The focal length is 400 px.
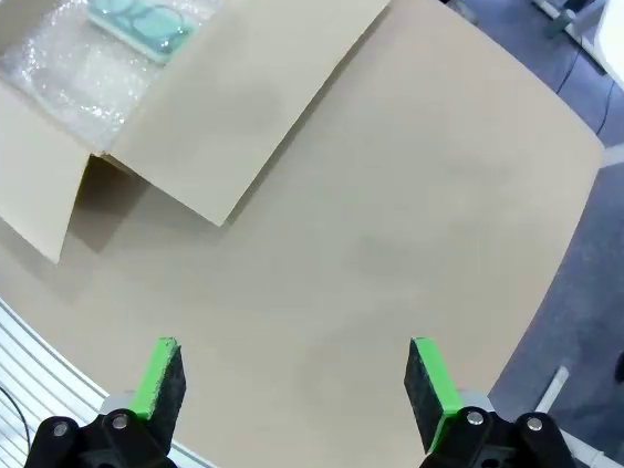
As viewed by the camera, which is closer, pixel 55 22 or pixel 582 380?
pixel 55 22

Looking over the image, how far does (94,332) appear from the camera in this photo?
1.221 feet

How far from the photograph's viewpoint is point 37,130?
0.280 metres

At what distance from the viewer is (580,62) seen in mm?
1402

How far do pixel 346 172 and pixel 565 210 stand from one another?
0.283 meters

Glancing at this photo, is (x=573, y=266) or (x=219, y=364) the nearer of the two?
(x=219, y=364)

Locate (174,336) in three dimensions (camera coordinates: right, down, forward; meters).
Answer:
(-0.140, 0.103, 0.380)

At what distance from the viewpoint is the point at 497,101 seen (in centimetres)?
42.7

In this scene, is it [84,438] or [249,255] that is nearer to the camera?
[84,438]

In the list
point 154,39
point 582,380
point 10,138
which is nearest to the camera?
point 10,138

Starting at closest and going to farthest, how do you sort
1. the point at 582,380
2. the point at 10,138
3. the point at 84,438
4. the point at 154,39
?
the point at 84,438
the point at 10,138
the point at 154,39
the point at 582,380

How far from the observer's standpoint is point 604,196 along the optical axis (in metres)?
1.387

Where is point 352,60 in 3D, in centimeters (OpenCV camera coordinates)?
(4.4, -19.2, 41.3)

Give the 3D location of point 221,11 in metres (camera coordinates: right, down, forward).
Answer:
(-0.079, -0.193, 0.304)

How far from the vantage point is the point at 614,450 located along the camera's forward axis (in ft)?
4.401

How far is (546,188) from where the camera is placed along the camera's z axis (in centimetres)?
42.7

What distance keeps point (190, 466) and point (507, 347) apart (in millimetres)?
385

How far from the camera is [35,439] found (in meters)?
0.074

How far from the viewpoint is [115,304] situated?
0.376 m

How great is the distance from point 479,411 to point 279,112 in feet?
1.065

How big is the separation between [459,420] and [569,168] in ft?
1.536

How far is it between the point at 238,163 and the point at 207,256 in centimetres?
9.8

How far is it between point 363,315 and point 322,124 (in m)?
0.201
